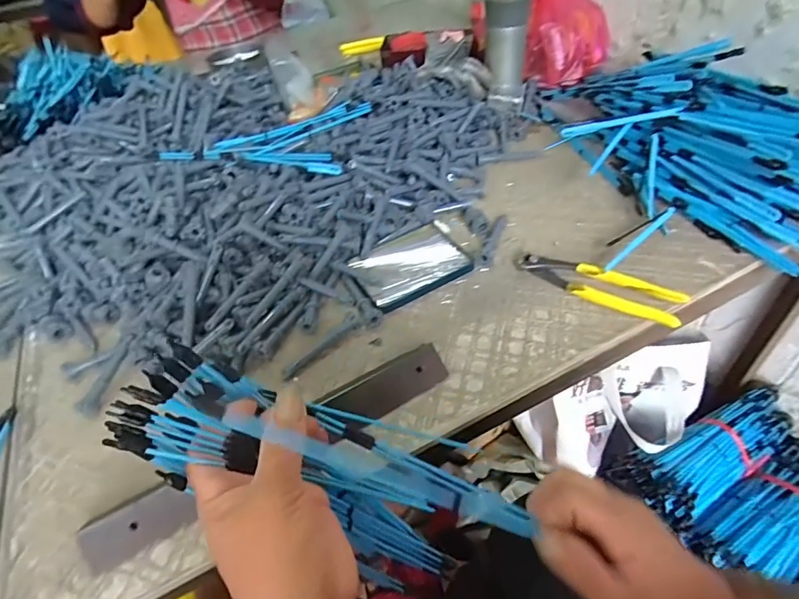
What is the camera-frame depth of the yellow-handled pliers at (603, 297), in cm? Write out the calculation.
Opposite edges: (516, 266), (677, 316)
Physical size across the view ≈ 17.8 cm
Size in pixels = sqrt((677 - 516)^2 + (316 - 266)^2) = 169 px
Focal length ≈ 470 px
Distance from the camera = focal length * physical size / size in pixels = 470 * 17.8 / 169 = 49.5 cm
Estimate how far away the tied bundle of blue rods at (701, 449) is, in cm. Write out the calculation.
Opposite edges: (602, 476), (774, 389)
Physical size across the view ≈ 31.3 cm
Size in pixels = sqrt((774 - 602)^2 + (476 - 389)^2) = 193 px
Distance from the camera = focal length * physical size / size in pixels = 470 * 31.3 / 193 = 76.2 cm
